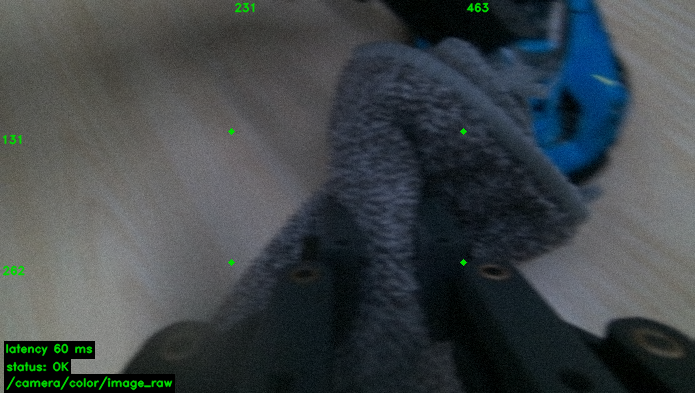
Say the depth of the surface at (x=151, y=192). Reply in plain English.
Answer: Depth: 149 millimetres.
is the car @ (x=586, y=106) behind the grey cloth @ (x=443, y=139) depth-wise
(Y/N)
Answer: Y
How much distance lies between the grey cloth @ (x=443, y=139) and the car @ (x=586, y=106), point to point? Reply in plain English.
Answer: About 58 millimetres, straight-line.
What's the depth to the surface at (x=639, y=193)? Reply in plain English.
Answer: Its depth is about 120 millimetres.
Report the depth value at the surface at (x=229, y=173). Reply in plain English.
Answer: It's 146 millimetres away.
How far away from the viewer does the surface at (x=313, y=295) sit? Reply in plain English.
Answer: 64 millimetres from the camera.
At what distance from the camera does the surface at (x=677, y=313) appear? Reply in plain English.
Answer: About 106 millimetres.
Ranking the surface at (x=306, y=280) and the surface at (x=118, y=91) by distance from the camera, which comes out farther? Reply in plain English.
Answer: The surface at (x=118, y=91) is further away.
